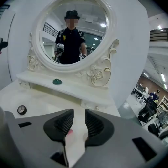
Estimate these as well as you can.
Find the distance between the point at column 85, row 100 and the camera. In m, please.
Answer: Its depth is about 0.224 m.
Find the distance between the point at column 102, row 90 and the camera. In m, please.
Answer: Its depth is about 0.338 m.
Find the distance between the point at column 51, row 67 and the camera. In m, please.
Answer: Its depth is about 0.269 m.
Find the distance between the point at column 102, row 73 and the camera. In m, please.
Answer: Its depth is about 0.277 m.
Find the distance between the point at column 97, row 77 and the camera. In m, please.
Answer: Its depth is about 0.283 m.
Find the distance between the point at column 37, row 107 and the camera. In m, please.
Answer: Its depth is about 0.177 m.
